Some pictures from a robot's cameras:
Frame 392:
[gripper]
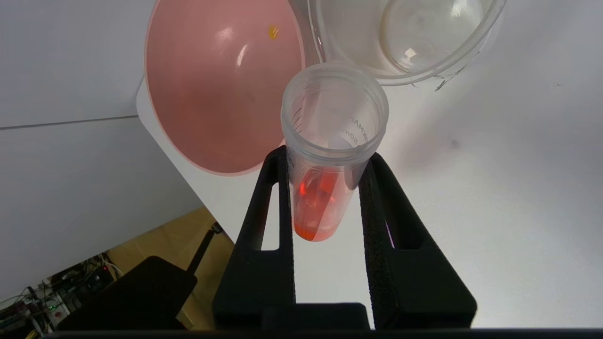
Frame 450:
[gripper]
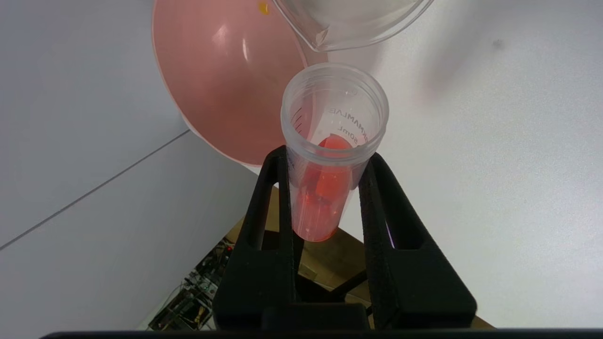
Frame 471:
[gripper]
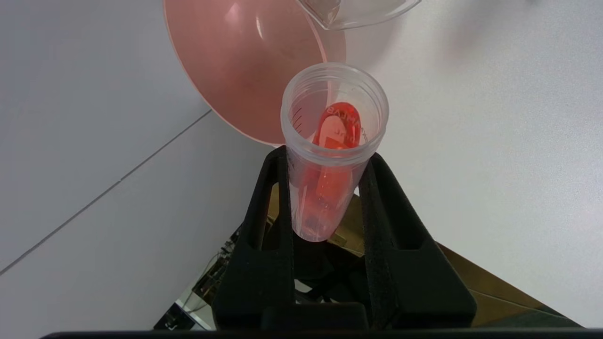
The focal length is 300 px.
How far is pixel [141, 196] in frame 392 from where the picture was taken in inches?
23.5 in

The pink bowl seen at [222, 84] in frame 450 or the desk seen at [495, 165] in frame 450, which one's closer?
The desk

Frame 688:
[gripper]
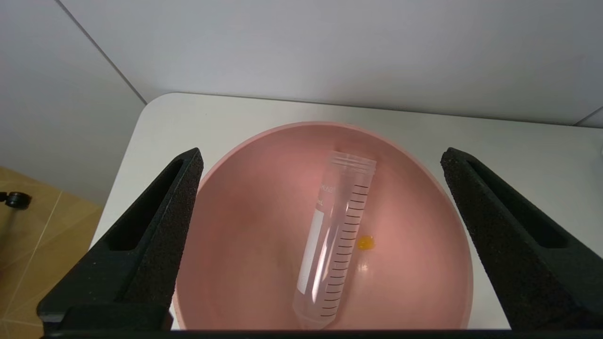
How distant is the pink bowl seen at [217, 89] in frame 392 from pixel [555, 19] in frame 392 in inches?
9.9 in

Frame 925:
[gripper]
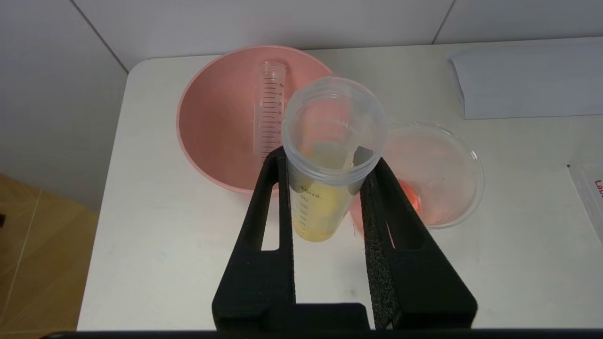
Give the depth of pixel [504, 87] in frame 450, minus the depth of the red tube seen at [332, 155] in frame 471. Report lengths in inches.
4.0 in

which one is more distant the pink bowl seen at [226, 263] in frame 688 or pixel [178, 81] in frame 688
Pixel [178, 81] in frame 688

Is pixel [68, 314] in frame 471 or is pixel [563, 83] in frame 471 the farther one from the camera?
Pixel [68, 314] in frame 471

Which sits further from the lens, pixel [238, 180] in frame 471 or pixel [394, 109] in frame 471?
Pixel [238, 180] in frame 471

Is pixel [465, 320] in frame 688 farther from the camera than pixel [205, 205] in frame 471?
No

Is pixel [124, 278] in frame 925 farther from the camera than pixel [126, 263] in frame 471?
No

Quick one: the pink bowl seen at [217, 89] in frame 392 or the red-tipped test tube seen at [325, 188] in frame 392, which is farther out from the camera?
The pink bowl

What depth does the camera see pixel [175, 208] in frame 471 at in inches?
19.7 in

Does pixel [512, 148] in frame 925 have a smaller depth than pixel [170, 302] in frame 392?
Yes

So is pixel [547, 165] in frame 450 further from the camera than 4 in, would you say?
Yes

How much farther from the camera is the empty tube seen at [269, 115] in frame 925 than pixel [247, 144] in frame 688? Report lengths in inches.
4.4 in

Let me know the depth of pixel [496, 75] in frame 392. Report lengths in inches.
7.8 in

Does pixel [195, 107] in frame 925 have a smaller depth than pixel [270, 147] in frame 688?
No

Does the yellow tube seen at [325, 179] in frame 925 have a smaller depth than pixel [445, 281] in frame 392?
No

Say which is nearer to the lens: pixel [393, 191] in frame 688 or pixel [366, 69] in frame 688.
Pixel [393, 191] in frame 688

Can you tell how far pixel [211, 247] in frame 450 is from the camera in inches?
30.2 in

